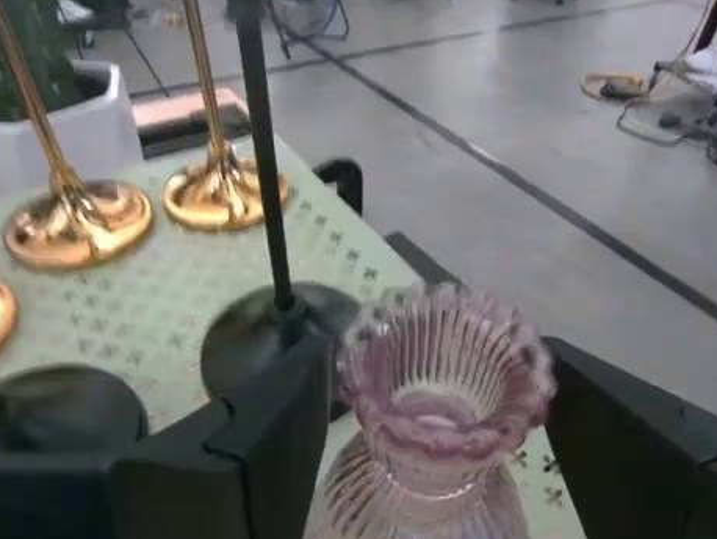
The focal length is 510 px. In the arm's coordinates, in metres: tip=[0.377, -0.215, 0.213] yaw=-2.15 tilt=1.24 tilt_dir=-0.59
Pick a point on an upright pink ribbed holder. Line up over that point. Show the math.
Upright pink ribbed holder: at (437, 400)
Going straight down, the gripper lands at: (438, 358)
Error right in the image ≈ -0.002 m
Error up in the image ≈ -0.012 m
Image right, in the arm's axes = (cos(yaw), sin(yaw)) = (cos(-2.15), sin(-2.15)) = (-0.547, -0.837)
Image up, in the arm's axes = (-sin(yaw), cos(yaw)) = (0.837, -0.547)
Move = error right · image right + error up · image up = -0.002 · (-0.547, -0.837) + (-0.012) · (0.837, -0.547) = (-0.009, 0.008) m
Goal = tip + move = (0.377, -0.215) + (-0.009, 0.008) = (0.368, -0.207) m
Distance to move = √((-0.009)² + 0.008²) = 0.012 m
Already lined up (within 0.02 m)? 0.012 < 0.02, so yes
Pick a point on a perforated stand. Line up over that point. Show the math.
Perforated stand: at (136, 323)
Going straight down, the gripper lands at: (438, 358)
Error right in the image ≈ -0.111 m
Error up in the image ≈ 0.073 m
Image right, in the arm's axes = (cos(yaw), sin(yaw)) = (cos(-2.15), sin(-2.15)) = (-0.547, -0.837)
Image up, in the arm's axes = (-sin(yaw), cos(yaw)) = (0.837, -0.547)
Move = error right · image right + error up · image up = -0.111 · (-0.547, -0.837) + 0.073 · (0.837, -0.547) = (0.122, 0.053) m
Goal = tip + move = (0.377, -0.215) + (0.122, 0.053) = (0.499, -0.162) m
Distance to move = √(0.122² + 0.053²) = 0.133 m
Already lined up (within 0.02 m)? 0.133 ≥ 0.02, so no
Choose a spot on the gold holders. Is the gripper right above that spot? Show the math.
Gold holders: at (83, 220)
Going straight down, the gripper lands at: (438, 358)
Error right in the image ≈ -0.152 m
Error up in the image ≈ 0.124 m
Image right, in the arm's axes = (cos(yaw), sin(yaw)) = (cos(-2.15), sin(-2.15)) = (-0.547, -0.837)
Image up, in the arm's axes = (-sin(yaw), cos(yaw)) = (0.837, -0.547)
Move = error right · image right + error up · image up = -0.152 · (-0.547, -0.837) + 0.124 · (0.837, -0.547) = (0.187, 0.059) m
Goal = tip + move = (0.377, -0.215) + (0.187, 0.059) = (0.564, -0.156) m
Distance to move = √(0.187² + 0.059²) = 0.196 m
Lined up (within 0.02 m)? 0.196 ≥ 0.02, so no
